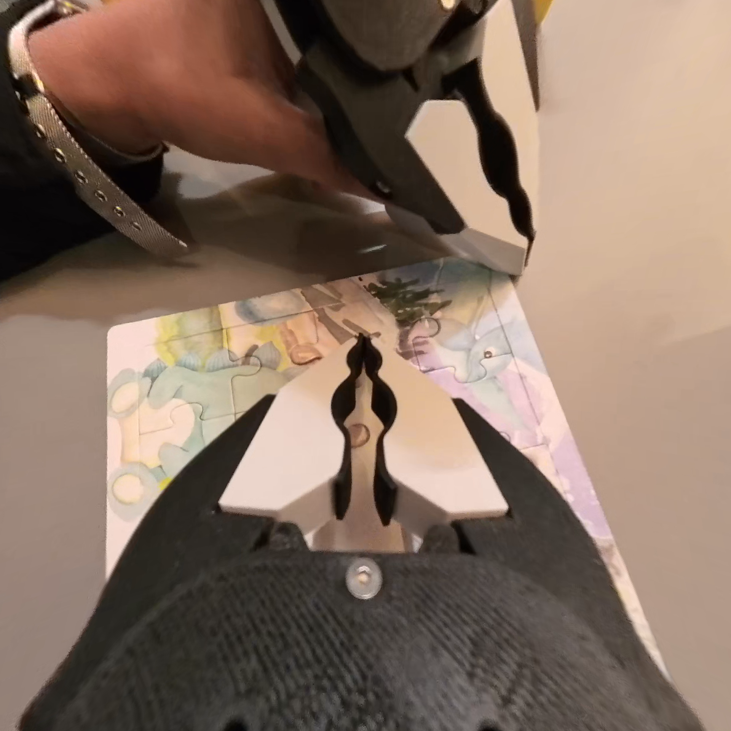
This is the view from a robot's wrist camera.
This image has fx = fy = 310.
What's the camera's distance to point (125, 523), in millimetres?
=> 139 millimetres
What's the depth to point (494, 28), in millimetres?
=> 101 millimetres
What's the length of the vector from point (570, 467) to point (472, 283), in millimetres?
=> 101 millimetres
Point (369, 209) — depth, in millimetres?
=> 181 millimetres
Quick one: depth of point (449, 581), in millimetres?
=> 49 millimetres
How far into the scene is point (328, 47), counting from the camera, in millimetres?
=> 76 millimetres
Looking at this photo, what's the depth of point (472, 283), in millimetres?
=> 166 millimetres
